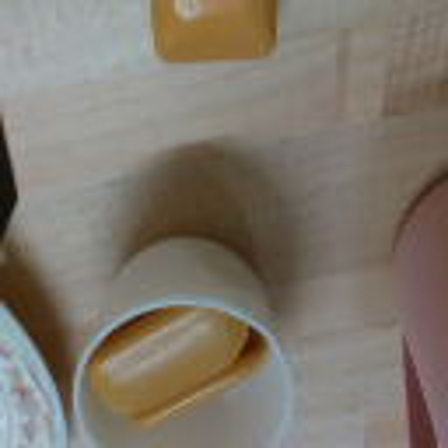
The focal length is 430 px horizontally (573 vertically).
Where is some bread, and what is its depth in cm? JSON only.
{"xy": [211, 26], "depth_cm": 14.8}
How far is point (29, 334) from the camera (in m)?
0.251
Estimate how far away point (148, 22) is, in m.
0.169
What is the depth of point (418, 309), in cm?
20.8
